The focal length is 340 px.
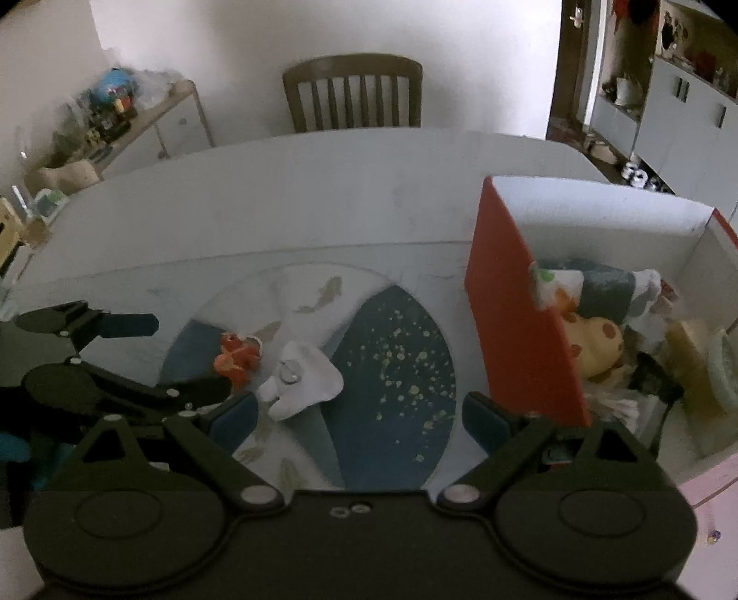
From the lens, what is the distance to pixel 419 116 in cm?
96.9

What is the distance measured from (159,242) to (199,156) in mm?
243

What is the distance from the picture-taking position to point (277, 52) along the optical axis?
33.93 inches

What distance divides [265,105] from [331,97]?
0.242 meters

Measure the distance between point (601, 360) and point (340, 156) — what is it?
416mm

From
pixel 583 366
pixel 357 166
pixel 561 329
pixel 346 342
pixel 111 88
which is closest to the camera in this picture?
pixel 561 329

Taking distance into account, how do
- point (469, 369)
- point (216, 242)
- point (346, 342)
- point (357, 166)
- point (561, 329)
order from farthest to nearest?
point (357, 166)
point (216, 242)
point (346, 342)
point (469, 369)
point (561, 329)

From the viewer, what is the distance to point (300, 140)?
19.76 inches

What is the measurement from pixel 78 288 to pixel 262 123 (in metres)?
0.991

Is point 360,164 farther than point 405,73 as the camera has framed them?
No

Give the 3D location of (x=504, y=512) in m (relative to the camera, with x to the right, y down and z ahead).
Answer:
(0.024, 0.033, 0.047)

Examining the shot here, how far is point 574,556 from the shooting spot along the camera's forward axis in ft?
0.111

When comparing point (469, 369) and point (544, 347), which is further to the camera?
point (469, 369)

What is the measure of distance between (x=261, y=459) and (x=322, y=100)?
1.147 metres

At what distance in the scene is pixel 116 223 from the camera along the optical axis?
429 millimetres

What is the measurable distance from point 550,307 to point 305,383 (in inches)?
6.20

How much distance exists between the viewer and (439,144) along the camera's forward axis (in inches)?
18.19

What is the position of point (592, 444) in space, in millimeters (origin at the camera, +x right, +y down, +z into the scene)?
(56, 32, 66)

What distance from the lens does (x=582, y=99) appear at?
202.9 centimetres

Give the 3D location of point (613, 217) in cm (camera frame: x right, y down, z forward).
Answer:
(21.1, -8.2, 22.3)

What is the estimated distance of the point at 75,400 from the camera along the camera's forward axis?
112 millimetres

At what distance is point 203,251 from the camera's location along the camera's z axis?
35.3 cm

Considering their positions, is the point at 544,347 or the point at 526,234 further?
the point at 526,234
